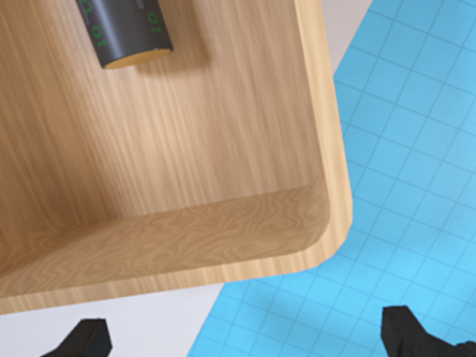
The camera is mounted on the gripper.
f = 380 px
Prompt: For the tool to point directly at the spot at pixel 40,205, does it move up or down in the camera picture?
Response: up

Prompt: For the tool to point directly at the spot at pixel 34,172, does it move up or down in the camera picture?
Response: up

Prompt: For the tool to point directly at the spot at pixel 410,100, does it move up or down in the camera picture?
Response: up

Prompt: Say whether the spot at pixel 40,205 is left of the gripper.
Response: Yes

Prompt: How much farther forward along the tool axis is the spot at pixel 40,205 than the fingertips? Measure in millimetres.
Response: 70

